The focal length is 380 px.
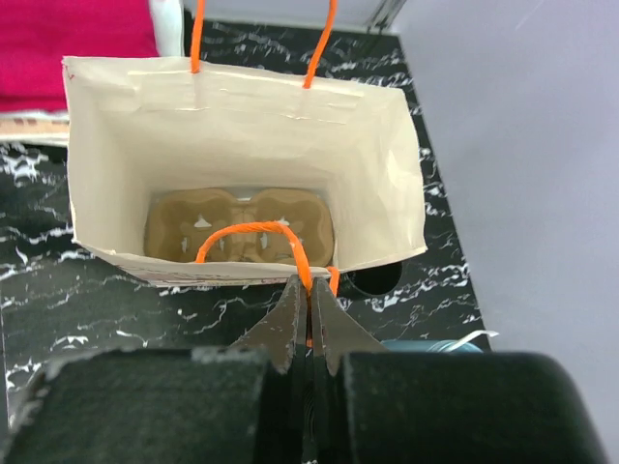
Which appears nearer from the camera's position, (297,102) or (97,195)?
(97,195)

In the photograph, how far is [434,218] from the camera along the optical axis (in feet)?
2.299

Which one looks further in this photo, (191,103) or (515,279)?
(515,279)

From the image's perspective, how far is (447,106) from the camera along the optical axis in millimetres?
690

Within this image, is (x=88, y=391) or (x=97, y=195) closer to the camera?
(x=88, y=391)

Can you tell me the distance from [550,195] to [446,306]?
246 millimetres

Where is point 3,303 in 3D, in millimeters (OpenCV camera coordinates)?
(-369, 80, 445)

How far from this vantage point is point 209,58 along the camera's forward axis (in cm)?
62.0

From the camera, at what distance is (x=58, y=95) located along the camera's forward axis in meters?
0.466

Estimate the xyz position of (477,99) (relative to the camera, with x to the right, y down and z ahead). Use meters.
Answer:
(0.272, -0.228, 0.624)

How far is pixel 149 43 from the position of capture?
0.534m

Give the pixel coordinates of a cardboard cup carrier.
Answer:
[239,210]

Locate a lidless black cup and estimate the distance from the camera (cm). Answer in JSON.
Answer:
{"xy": [373, 282], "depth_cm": 51.9}

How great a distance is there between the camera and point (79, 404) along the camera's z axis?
0.102 feet

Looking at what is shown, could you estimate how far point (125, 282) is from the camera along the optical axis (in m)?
0.496

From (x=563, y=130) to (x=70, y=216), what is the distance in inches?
26.18

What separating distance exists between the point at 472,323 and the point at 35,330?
65.9 cm

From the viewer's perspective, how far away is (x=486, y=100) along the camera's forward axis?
1.995ft

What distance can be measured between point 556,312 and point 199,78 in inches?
22.45
